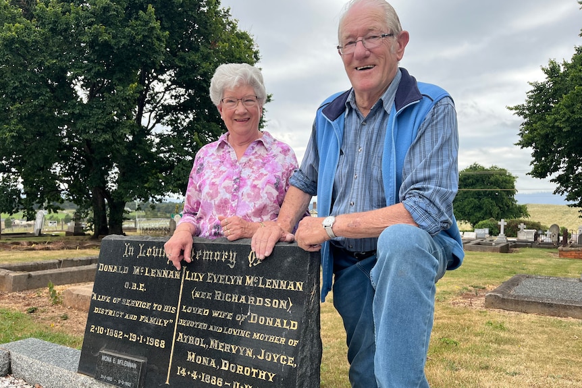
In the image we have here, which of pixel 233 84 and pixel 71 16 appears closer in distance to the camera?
pixel 233 84

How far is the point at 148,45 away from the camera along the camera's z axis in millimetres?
16453

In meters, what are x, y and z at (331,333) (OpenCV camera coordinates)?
(0.47, 1.63, 5.14)

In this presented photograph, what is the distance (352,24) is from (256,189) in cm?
118

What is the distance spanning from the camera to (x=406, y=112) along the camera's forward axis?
2104 millimetres

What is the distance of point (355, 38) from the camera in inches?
83.1

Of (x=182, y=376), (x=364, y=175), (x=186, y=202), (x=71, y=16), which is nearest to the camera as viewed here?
(x=364, y=175)

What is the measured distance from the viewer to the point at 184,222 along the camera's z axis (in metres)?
2.92

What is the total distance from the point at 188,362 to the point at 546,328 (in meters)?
4.91

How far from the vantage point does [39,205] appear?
863 inches

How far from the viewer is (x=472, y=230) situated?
42.2 m

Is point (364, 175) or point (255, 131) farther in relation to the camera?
point (255, 131)

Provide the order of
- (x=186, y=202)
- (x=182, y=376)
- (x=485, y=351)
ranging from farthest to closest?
(x=485, y=351) → (x=186, y=202) → (x=182, y=376)

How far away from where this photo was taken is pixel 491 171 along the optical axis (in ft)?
204

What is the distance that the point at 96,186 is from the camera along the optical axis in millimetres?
19656

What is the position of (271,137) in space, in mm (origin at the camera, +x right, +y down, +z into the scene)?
(-136, -395, 3088)

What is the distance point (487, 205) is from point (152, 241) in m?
61.6

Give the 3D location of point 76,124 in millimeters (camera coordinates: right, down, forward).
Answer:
(-7929, -2572, 16188)

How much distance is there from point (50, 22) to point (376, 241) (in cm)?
1755

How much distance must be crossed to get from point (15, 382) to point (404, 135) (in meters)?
3.50

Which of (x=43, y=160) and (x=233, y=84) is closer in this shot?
(x=233, y=84)

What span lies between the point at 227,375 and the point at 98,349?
1.13 m

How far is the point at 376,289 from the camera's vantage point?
69.7 inches
